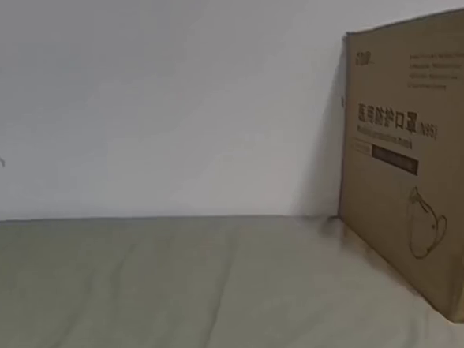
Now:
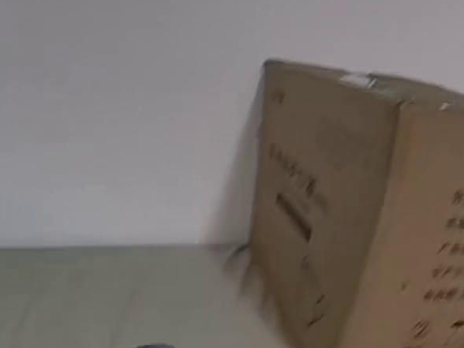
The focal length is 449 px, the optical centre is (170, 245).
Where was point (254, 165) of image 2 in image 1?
[340, 133]
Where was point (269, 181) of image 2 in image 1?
[361, 141]
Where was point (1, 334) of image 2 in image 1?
[98, 278]
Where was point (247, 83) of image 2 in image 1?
[327, 58]
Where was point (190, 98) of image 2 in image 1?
[277, 65]
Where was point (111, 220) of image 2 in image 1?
[200, 190]
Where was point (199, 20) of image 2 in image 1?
out of view
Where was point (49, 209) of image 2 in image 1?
[137, 178]
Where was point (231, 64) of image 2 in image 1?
[314, 33]
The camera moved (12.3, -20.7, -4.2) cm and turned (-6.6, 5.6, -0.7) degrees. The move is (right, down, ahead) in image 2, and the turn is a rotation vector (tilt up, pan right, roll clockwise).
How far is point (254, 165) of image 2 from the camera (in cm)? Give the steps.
Same point in image 1: (340, 133)
Lens distortion: too large to triangulate
Estimated depth ≈ 113.3 cm
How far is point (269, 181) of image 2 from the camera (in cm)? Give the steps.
Same point in image 1: (361, 141)
Lens distortion: too large to triangulate
Estimated depth ≈ 103.7 cm
